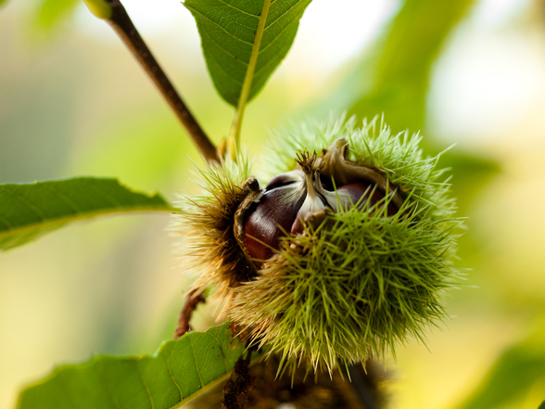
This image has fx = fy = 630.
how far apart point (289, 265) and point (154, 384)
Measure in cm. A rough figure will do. ~4cm
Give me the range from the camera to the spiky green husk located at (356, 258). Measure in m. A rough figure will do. ~0.14m
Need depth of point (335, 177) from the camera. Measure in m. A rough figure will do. ~0.15m
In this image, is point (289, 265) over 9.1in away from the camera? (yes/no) no
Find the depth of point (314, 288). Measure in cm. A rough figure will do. ~14cm
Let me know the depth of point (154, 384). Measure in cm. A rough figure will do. ~13cm
